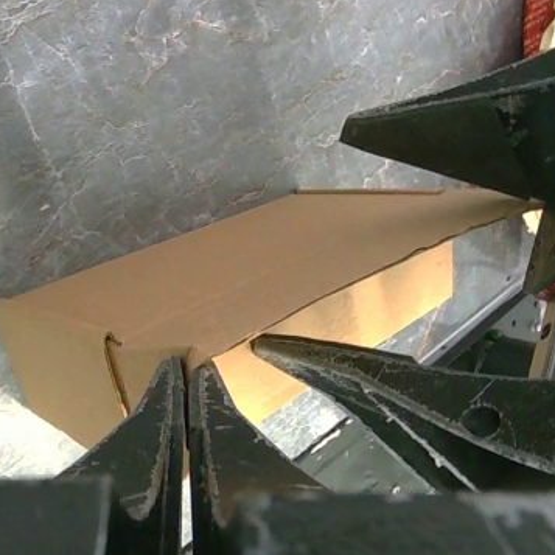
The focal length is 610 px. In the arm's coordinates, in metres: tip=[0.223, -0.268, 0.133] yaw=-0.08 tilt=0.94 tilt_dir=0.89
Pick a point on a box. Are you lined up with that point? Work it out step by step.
Box: at (347, 266)
Where the gripper would land if lowered straight down: (110, 349)
Offset right in the image ≈ 0.078 m
Offset up in the image ≈ 0.021 m
Image right, in the arm's axes = (cos(yaw), sin(yaw)) = (cos(-0.08), sin(-0.08)) = (0.997, -0.080)
Image up, in the arm's axes = (-sin(yaw), cos(yaw)) = (0.080, 0.997)
Move = offset right · image right + offset up · image up = 0.078 · (0.997, -0.080) + 0.021 · (0.080, 0.997) = (0.079, 0.015) m
Target = tip + move = (0.223, -0.268) + (0.079, 0.015) = (0.302, -0.253) m
Distance to move = √(0.079² + 0.015²) = 0.080 m
Lined up (within 0.02 m)? 0.080 ≥ 0.02, so no
